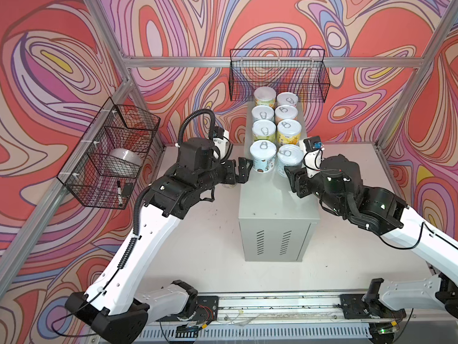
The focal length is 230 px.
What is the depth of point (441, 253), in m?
0.404
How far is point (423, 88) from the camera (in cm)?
96.1
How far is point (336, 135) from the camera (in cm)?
126.0
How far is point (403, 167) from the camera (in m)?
1.089
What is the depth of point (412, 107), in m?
1.030
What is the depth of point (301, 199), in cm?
61.4
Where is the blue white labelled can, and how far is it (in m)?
(259, 112), 0.760 m
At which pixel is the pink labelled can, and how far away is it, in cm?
(283, 98), 81.1 cm
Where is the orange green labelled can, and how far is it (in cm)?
(264, 95), 78.6 cm
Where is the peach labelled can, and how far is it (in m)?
(282, 112), 0.763 m
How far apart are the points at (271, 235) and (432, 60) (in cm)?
93.0
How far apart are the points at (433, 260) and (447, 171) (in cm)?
56.0
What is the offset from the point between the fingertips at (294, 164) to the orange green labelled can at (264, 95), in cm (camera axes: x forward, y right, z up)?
14.4, -8.2, 23.5
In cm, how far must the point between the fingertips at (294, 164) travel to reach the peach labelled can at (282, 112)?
21.3
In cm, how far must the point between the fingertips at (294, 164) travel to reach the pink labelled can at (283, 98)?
28.9
